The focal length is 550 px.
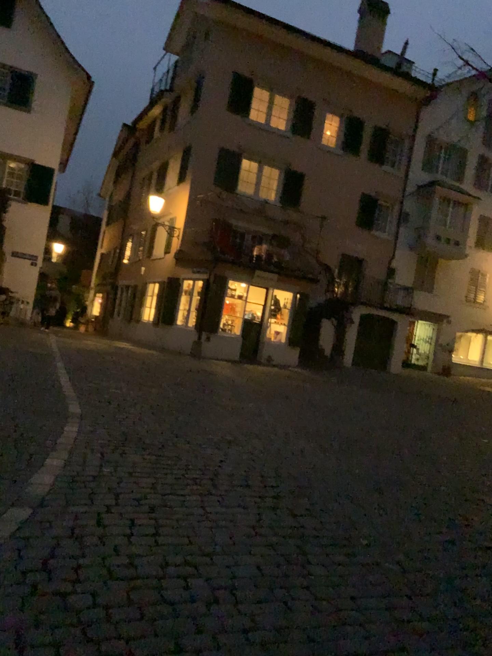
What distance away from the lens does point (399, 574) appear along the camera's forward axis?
3.18m

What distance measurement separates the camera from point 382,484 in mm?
4910

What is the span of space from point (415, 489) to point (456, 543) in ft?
3.60

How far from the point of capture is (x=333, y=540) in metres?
3.52

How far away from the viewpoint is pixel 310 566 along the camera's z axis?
10.2ft

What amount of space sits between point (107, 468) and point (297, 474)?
1688mm

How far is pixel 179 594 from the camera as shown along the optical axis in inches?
101

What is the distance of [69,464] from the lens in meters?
4.20

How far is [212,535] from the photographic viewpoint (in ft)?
10.8

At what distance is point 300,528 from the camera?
3656 millimetres

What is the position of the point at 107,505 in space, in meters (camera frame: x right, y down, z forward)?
(-0.89, 1.18, 3.52)

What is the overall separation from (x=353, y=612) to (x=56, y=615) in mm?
1400

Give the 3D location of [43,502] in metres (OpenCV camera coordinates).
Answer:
(-1.26, 1.13, 3.41)

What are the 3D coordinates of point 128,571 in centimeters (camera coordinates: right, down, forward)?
(-58, 124, 271)

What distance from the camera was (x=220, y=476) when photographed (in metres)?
4.51
